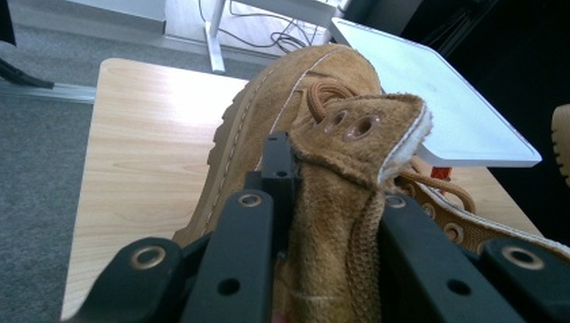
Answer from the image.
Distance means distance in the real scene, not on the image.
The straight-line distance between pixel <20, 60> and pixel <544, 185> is 2154 mm.
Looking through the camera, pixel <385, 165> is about 76 mm away.
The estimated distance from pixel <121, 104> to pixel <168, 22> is 1531 mm.
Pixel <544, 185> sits 1193 mm from the camera.
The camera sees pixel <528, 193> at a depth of 1241 mm.
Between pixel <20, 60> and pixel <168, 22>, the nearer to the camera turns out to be pixel <20, 60>.
